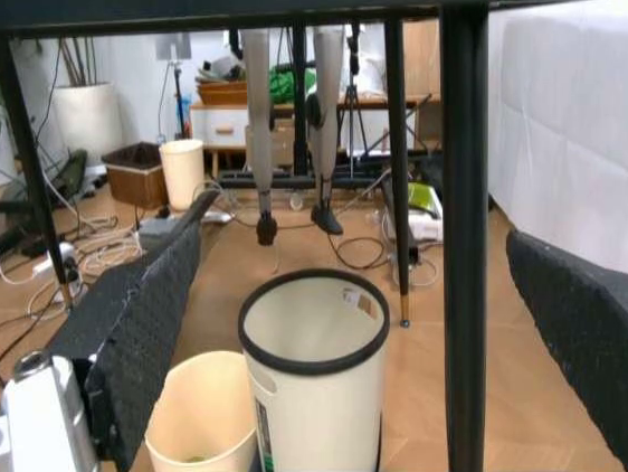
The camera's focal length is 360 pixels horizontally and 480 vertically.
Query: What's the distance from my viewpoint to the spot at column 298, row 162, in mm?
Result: 2047
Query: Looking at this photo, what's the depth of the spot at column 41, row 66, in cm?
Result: 274.2
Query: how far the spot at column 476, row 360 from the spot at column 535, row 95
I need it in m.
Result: 1.354
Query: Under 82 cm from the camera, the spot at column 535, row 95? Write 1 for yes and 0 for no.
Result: 0
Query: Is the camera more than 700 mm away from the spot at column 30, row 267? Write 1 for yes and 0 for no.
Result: 1
